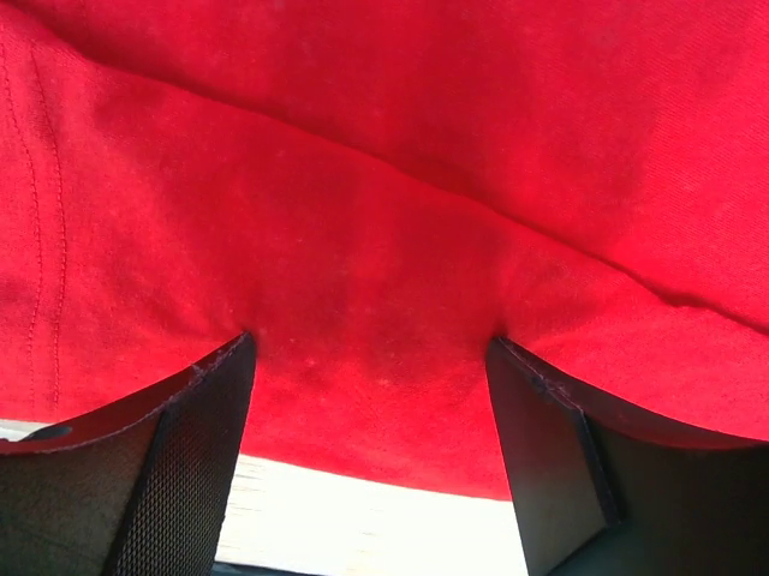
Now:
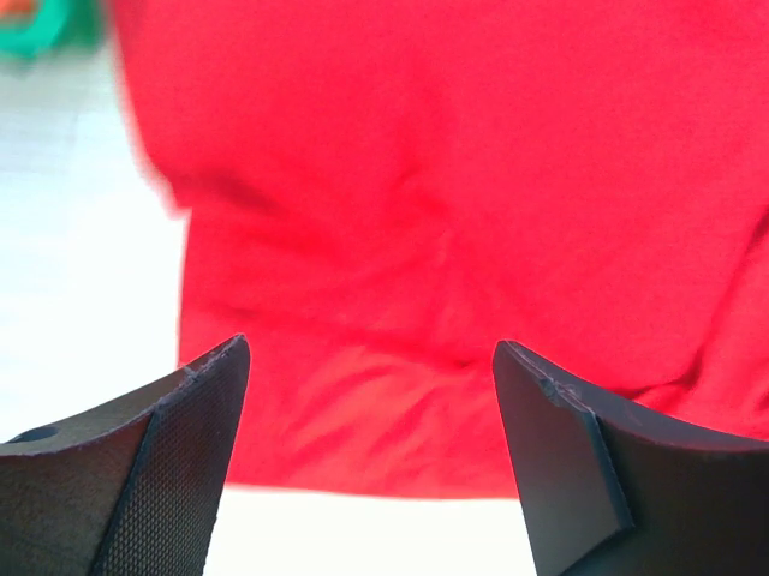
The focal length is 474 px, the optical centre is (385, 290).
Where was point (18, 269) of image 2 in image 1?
out of view
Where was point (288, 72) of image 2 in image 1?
out of view
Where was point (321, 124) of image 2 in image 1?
out of view
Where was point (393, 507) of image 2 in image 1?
[476, 501]
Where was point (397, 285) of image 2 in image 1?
[668, 97]
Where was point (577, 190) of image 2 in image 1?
out of view
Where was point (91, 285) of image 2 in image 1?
out of view
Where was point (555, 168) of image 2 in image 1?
out of view
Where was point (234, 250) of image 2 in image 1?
out of view
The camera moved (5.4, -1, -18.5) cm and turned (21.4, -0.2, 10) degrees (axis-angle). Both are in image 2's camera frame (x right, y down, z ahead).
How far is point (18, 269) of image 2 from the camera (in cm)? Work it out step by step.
Same point in image 1: out of view, so can't triangulate
Depth ≈ 29.0 cm
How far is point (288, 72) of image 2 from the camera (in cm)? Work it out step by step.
Same point in image 1: out of view, so can't triangulate
Depth ≈ 27.6 cm
